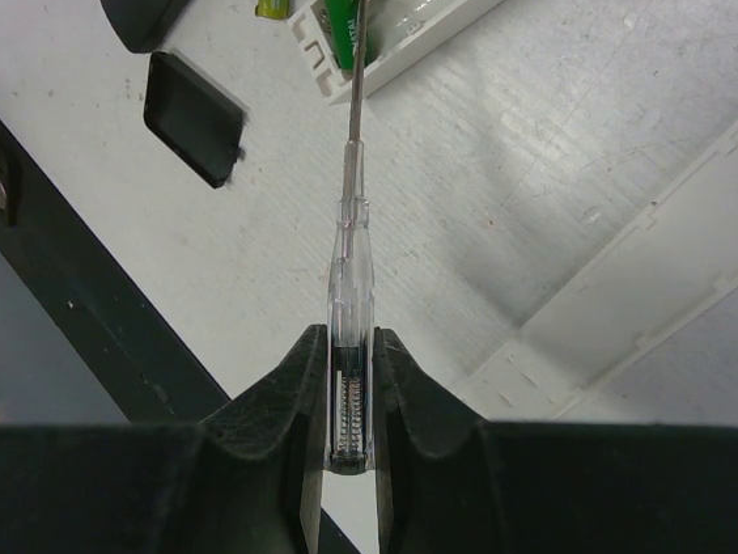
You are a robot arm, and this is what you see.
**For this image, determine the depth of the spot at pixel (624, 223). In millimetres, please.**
around 142 millimetres

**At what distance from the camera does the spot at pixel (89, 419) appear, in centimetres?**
around 46.2 centimetres

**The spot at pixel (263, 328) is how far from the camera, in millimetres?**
around 257 millimetres

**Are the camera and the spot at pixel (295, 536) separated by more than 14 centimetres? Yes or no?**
no

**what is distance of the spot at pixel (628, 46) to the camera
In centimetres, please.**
around 12.8 centimetres

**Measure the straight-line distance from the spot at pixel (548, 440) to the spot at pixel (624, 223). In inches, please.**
around 5.0 inches

